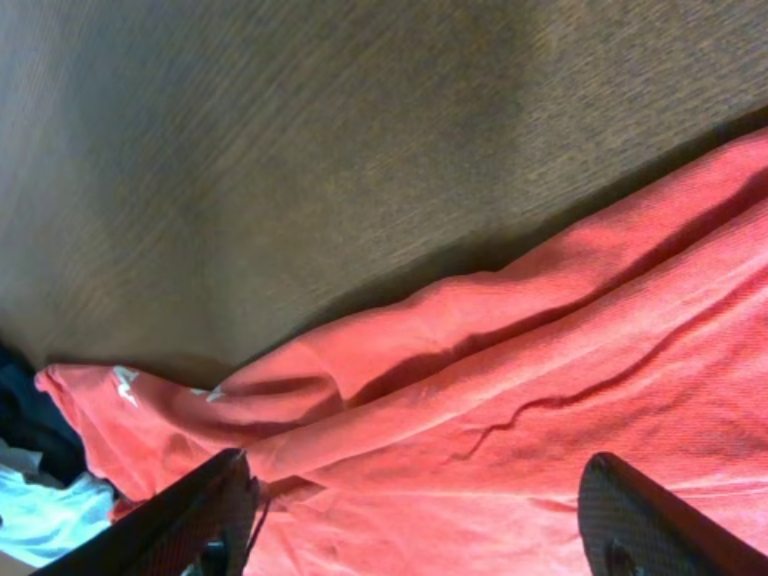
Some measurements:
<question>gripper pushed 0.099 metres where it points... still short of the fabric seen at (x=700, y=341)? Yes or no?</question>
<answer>No.</answer>
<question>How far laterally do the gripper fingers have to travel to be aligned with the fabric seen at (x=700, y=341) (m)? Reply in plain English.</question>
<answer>0.083 metres right or so.</answer>
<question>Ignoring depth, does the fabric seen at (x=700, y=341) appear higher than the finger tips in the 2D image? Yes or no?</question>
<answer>Yes.</answer>
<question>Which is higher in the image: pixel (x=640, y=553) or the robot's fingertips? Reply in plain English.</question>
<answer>The robot's fingertips are higher in the image.</answer>
